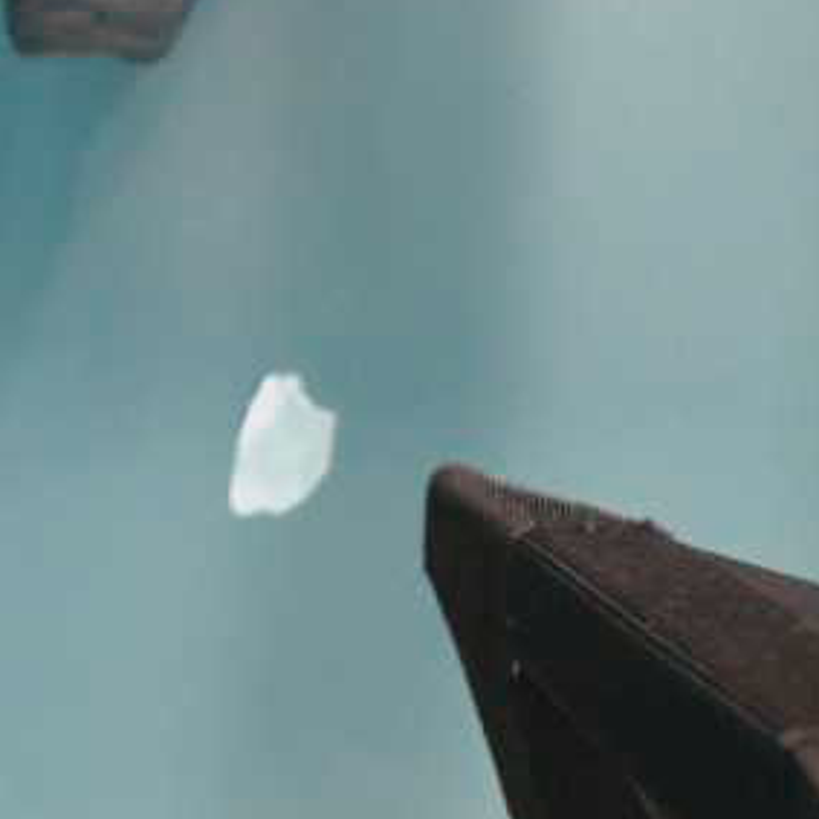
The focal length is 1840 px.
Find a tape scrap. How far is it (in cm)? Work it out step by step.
Pixel: (282, 444)
Opposite edges: (274, 515), (295, 375)
Apparent span = √((295 − 274)² + (515 − 375)²) = 142 px
Actual span ≈ 1.8 cm
Depth = focal length × actual span / apparent span = 1840 × 1.8 / 142 = 23.3 cm
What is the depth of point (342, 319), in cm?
24.0
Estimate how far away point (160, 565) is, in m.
0.24
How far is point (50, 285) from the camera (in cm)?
23.8
